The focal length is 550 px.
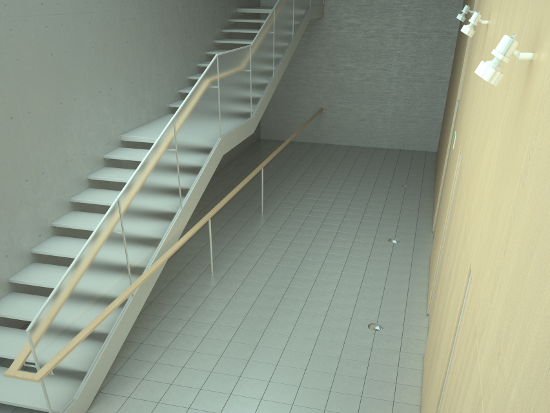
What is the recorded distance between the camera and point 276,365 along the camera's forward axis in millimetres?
5774

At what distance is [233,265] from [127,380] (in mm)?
3090

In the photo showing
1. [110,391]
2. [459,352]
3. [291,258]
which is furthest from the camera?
[291,258]

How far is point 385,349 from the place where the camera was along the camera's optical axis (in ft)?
20.1

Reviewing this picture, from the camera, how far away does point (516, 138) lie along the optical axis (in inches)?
101

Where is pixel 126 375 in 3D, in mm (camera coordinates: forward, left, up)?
(5549, 1576, -1722)

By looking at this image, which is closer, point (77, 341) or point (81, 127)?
point (77, 341)

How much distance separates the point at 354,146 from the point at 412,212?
5.22m

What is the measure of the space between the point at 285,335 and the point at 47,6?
14.9 feet

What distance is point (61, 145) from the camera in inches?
288

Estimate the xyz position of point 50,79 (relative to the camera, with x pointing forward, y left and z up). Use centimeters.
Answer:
(711, 261, 139)

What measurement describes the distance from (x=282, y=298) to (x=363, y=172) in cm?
645

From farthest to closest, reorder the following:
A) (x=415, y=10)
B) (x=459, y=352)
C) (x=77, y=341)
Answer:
(x=415, y=10), (x=77, y=341), (x=459, y=352)

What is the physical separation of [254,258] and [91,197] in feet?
8.13

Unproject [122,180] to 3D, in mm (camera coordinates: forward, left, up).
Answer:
(7731, 2019, 313)

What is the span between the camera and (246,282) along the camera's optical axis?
7722mm

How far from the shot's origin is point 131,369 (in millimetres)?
5661

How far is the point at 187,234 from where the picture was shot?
7025 mm

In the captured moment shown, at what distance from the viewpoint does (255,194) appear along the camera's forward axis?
1155 cm

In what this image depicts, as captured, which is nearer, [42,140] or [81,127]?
[42,140]

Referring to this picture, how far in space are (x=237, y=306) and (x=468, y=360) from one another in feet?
14.8

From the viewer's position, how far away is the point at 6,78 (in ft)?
20.9

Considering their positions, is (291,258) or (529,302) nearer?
(529,302)
